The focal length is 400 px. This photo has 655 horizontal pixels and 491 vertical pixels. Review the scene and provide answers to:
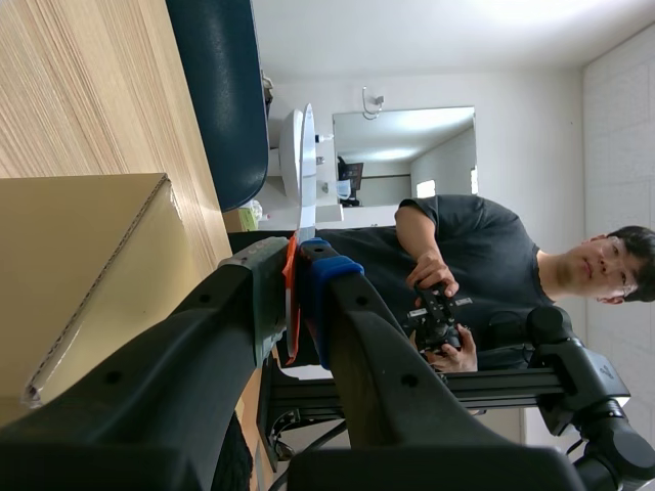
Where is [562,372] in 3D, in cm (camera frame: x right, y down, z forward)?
(50.2, 28.4, 86.9)

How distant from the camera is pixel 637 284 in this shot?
3.111 feet

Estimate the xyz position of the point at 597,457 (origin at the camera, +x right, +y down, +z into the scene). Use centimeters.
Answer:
(51.7, 42.0, 77.3)

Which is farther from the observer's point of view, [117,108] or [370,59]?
[370,59]

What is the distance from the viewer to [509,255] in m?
1.057

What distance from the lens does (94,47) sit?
0.954 ft

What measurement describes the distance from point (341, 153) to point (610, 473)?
2.894 metres

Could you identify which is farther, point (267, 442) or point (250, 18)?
point (267, 442)

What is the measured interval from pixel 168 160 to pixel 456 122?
9.185 feet

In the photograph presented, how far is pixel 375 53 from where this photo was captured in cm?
242.5

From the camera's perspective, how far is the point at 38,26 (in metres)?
0.235

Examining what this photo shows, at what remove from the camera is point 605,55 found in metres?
2.451

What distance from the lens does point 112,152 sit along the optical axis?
0.307m

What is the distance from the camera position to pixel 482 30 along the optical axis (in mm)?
2162

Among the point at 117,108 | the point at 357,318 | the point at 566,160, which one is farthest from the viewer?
the point at 566,160

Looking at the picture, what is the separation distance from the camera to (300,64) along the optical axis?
2550 mm

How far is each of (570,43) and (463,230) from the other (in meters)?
2.011

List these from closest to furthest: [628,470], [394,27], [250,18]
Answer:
[250,18]
[628,470]
[394,27]

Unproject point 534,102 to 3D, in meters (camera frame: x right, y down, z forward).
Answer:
(1.376, -0.961, 2.711)

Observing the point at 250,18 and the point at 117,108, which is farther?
the point at 250,18

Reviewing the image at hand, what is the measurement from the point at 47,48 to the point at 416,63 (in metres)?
2.650

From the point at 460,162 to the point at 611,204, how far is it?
1.006 m

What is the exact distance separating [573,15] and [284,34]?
151.1cm
